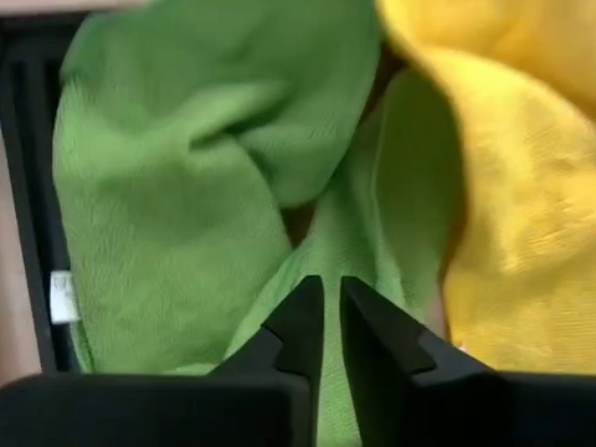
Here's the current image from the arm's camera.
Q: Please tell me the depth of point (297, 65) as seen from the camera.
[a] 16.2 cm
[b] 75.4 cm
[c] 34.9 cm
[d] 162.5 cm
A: a
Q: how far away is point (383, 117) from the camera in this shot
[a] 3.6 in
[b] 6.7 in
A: b
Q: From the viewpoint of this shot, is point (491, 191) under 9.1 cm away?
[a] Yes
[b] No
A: b
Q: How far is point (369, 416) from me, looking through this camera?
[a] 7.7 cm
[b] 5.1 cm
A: a
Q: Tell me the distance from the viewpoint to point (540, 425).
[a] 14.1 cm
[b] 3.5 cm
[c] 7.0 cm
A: b
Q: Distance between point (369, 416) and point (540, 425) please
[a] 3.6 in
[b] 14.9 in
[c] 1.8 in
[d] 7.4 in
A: c
